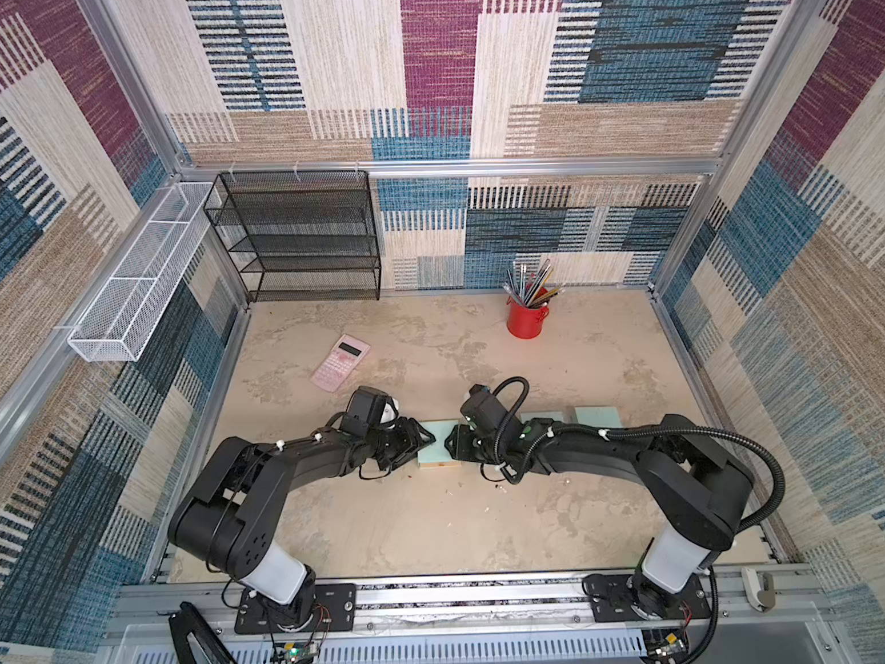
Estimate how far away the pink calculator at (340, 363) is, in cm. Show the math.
Endpoints: (321, 388), (359, 338)
True span ~ 15.6 cm
Span in pixels = sqrt((359 - 321)**2 + (388 - 338)**2) = 63 px
Focal length ~ 430 px
Depth = focal length * true span / span in pixels = 430 * 15.6 / 63 = 106.5 cm
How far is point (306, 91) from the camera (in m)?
0.838
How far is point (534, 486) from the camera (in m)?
0.884
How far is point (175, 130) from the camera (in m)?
0.893
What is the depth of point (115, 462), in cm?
76.9
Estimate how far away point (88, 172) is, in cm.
71.5
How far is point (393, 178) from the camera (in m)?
1.002
